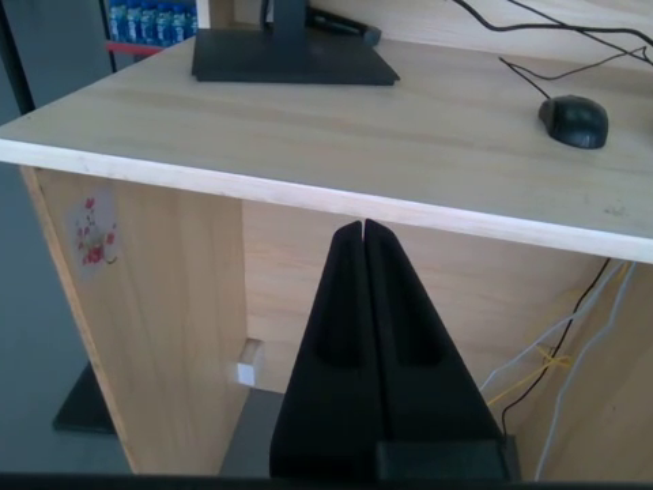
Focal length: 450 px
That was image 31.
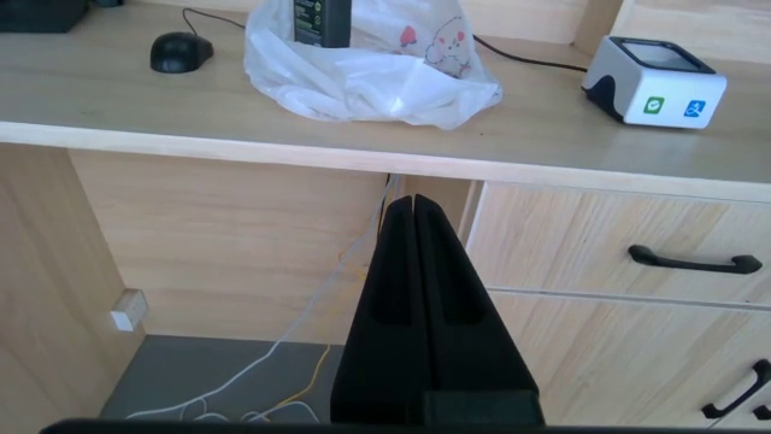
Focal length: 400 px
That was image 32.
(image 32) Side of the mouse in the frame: left.
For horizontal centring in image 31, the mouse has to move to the left.
